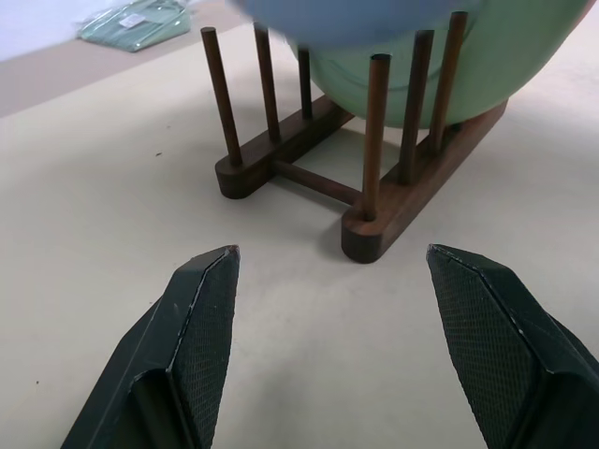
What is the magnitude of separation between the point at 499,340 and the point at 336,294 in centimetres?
11.0

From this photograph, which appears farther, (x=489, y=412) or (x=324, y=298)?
(x=324, y=298)

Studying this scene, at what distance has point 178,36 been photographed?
503 mm

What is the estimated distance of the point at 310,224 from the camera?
216mm

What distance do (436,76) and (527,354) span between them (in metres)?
0.174

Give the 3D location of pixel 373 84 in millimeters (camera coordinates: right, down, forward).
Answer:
(28, -55, 142)

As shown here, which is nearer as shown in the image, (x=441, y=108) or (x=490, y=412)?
(x=490, y=412)

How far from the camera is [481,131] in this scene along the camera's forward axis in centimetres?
25.4

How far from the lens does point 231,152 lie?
21.8 cm

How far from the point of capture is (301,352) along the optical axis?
5.93 inches

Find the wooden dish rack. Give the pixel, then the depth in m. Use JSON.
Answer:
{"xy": [282, 164], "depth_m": 0.232}

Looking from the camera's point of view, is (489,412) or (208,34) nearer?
(489,412)

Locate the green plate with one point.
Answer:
(524,51)

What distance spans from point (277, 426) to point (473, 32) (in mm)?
192

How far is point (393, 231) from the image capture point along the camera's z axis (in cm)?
19.0

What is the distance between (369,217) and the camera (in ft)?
0.587

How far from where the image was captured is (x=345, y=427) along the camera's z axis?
4.89 inches

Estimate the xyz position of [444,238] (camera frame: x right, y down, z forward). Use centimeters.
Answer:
(7.9, 0.7, 20.2)
